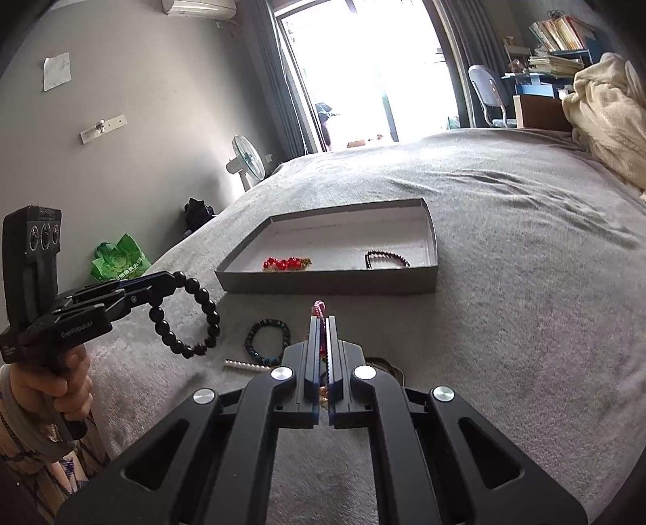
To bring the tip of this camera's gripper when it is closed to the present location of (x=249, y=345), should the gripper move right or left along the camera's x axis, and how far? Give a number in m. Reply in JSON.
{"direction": "left", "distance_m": 0.075}

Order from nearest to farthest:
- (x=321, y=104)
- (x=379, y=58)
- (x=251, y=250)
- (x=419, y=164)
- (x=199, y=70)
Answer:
(x=251, y=250) → (x=419, y=164) → (x=199, y=70) → (x=379, y=58) → (x=321, y=104)

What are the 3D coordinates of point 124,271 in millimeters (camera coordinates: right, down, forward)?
(-1066, 38, 1049)

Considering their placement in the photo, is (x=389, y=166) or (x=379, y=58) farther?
(x=379, y=58)

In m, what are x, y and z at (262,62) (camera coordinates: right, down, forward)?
(-0.618, -2.171, 1.951)

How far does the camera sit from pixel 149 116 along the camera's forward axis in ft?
3.879

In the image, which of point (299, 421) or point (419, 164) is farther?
point (419, 164)

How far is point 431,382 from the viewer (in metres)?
0.164

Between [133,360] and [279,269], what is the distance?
0.841ft

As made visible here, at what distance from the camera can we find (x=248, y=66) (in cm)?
196.7

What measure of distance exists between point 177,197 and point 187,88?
3.120ft

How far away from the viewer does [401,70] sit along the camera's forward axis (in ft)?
6.205

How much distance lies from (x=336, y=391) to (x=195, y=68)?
2.427 m

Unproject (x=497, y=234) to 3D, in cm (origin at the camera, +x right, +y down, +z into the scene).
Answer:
(25.0, -4.4, 28.2)

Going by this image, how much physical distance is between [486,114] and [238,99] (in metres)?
2.122

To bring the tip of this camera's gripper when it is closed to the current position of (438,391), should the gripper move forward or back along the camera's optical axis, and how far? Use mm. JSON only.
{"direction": "back", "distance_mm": 63}

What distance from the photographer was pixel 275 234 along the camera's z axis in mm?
479

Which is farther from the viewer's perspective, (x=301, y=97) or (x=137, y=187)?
(x=301, y=97)

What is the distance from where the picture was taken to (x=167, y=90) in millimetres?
1244

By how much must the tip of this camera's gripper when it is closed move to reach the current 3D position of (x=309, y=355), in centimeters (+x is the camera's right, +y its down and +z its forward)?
(-0.5, -0.1, -3.8)

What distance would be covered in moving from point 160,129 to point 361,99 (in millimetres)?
2168

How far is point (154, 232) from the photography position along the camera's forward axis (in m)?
1.354

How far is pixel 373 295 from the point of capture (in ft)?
0.875

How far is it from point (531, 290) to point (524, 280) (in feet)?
0.057

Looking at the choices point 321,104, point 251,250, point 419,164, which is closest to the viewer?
point 251,250

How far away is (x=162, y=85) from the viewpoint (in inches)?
47.04

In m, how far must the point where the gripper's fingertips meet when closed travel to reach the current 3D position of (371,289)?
0.145
